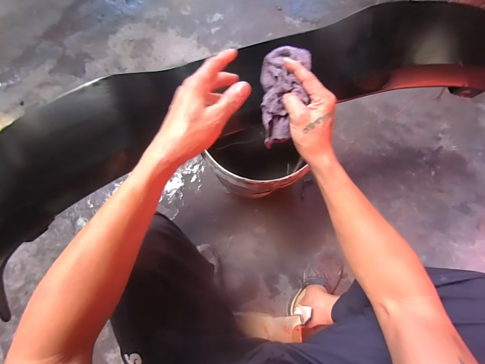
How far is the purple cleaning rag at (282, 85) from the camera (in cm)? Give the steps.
Endpoints: (287, 45), (282, 141)
Real size ≈ 16.3 cm
Apparent size = √((287 − 282)² + (141 − 45)²) = 96 px
Focal length ≈ 230 px
Distance from the camera = focal length × real size ÷ apparent size = 230 × 16.3 ÷ 96 = 39.1 cm
